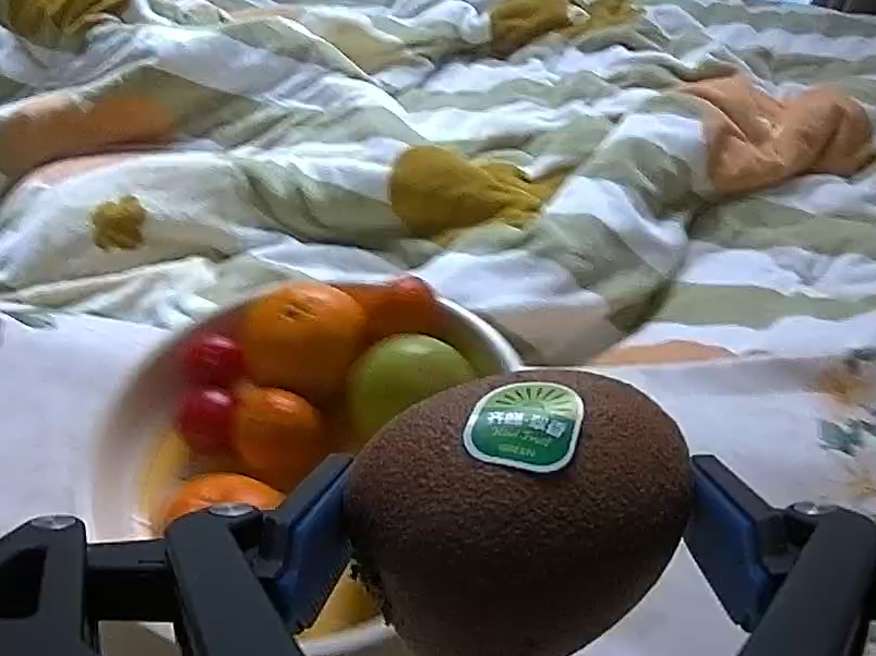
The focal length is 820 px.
Out of the kiwi and the small orange @ (x=277, y=426), closest to the camera is the kiwi.
Width-wise, the kiwi comes in at 5.4 cm.
The white bowl sits 34.5 cm from the camera.
The estimated distance from the small orange @ (x=277, y=426) to the kiwi @ (x=495, y=569) is 23.4 cm.
